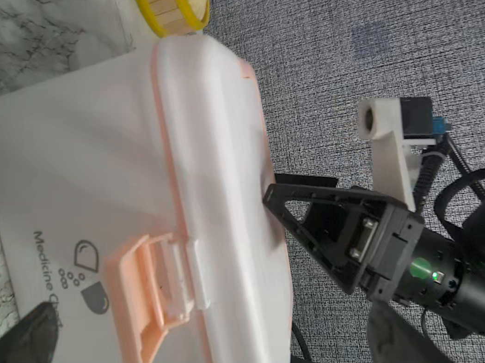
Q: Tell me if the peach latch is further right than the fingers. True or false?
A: false
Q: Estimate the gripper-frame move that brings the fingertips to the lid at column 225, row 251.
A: 0.4 in to the right; 0.9 in down; 1.8 in forward
